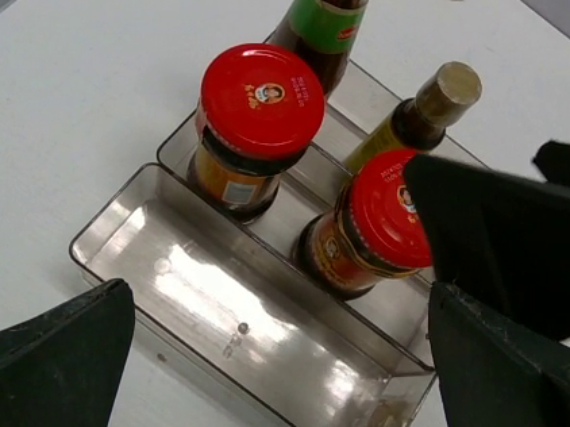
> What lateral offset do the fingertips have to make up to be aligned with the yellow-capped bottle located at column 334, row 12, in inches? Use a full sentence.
I need to move sideways to line up with the yellow-capped bottle located at column 334, row 12, and the move is 1 in to the right.
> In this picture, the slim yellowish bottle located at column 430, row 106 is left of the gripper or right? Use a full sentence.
To reach the slim yellowish bottle located at column 430, row 106, the hand has to go right.
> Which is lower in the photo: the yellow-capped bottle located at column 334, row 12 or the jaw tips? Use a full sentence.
The jaw tips are lower in the photo.
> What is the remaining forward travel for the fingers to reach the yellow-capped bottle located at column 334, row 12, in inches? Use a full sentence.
Looking down the gripper's axis, the fingertips are behind the yellow-capped bottle located at column 334, row 12 by 7 in.
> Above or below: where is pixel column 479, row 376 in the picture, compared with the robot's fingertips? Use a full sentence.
In the picture, pixel column 479, row 376 is below the robot's fingertips.
